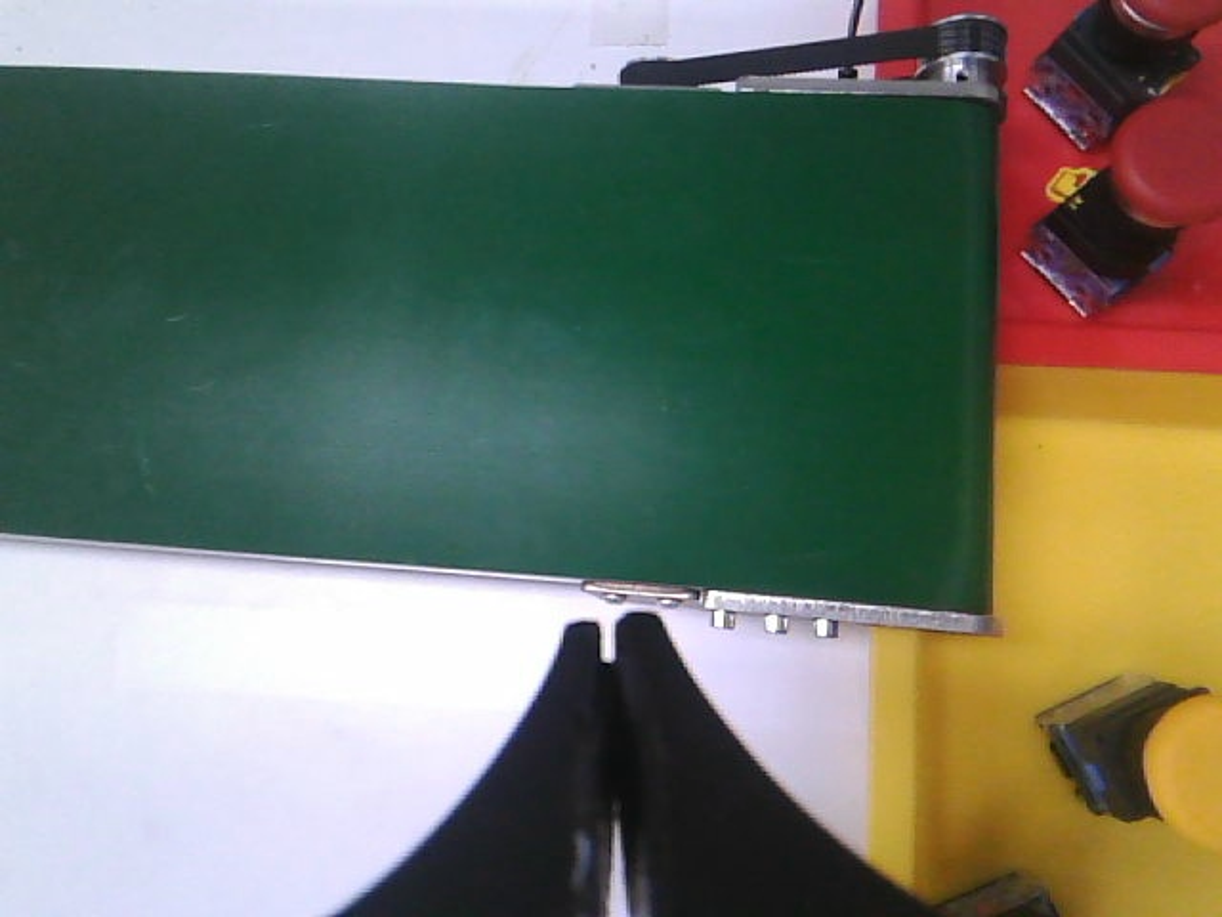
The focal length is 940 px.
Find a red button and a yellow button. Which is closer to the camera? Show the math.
Red button: pixel (1169, 144), depth: about 26.3 cm
Yellow button: pixel (1180, 753), depth: about 23.3 cm
Depths: 23.3 < 26.3
Answer: yellow button
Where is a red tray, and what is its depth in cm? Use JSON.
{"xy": [1165, 325], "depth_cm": 32.6}
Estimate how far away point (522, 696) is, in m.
0.325
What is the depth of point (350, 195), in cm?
28.8
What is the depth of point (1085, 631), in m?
0.312
